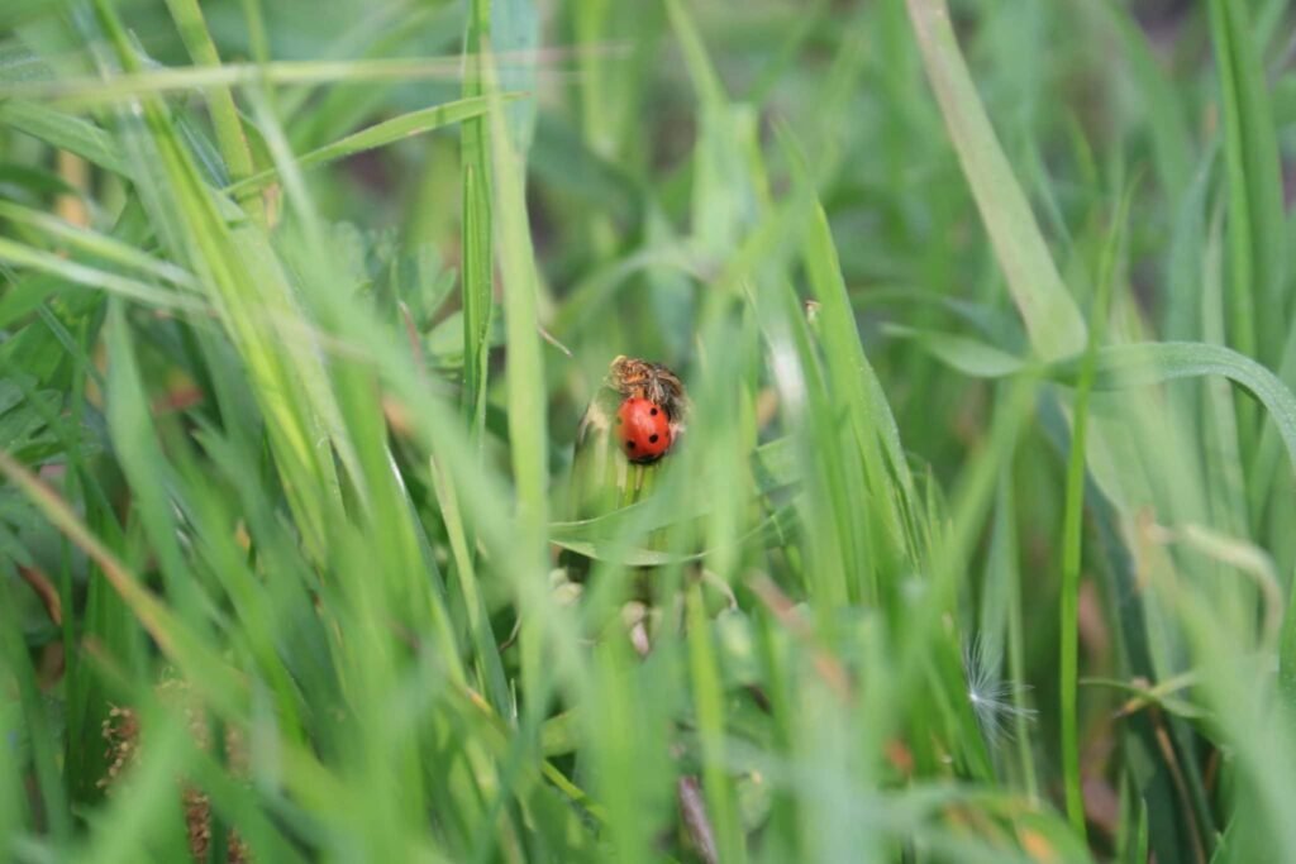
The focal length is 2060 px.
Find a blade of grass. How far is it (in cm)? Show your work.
Position in the image: (1080, 511)
Opposite edges: (1075, 827), (1132, 185)
Size in pixels = √((1132 - 1075)² + (827 - 185)²) = 645 px
True size ≈ 6.6 cm
Depth = focal length · true size / size in pixels = 2060 · 6.6 / 645 = 21.1 cm
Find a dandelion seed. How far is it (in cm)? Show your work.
Position in the image: (992, 693)
Opposite edges: (973, 639), (1010, 740)
Size in pixels = √((1010 - 973)² + (740 - 639)²) = 108 px
True size ≈ 1.2 cm
Depth = focal length · true size / size in pixels = 2060 · 1.2 / 108 = 22.9 cm
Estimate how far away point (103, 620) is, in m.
0.219
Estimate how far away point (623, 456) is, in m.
0.228
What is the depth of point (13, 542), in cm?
21.5
